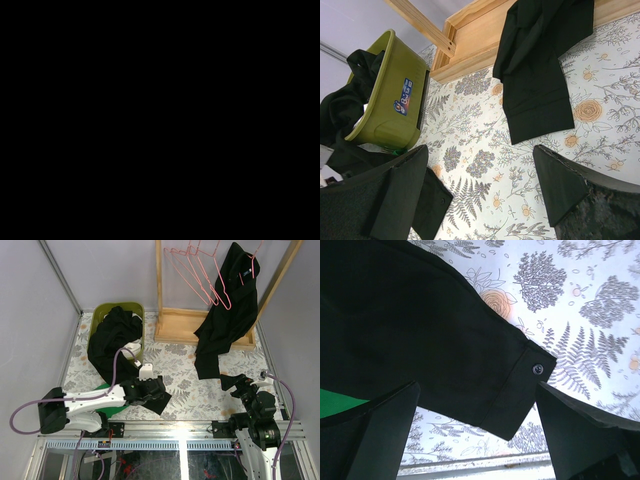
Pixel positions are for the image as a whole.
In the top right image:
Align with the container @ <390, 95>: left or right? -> Left
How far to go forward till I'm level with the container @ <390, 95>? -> About 301 mm
